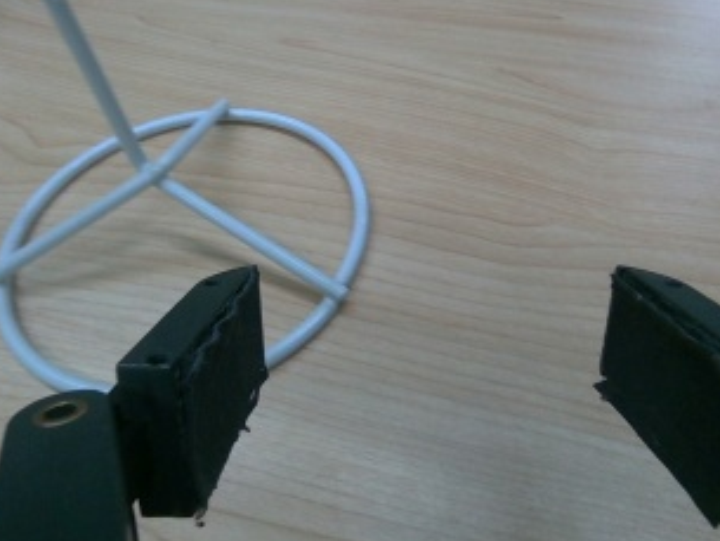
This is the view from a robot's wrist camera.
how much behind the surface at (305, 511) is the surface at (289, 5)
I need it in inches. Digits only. 6.2
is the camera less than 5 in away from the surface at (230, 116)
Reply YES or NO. NO
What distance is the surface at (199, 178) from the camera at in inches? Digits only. 8.4
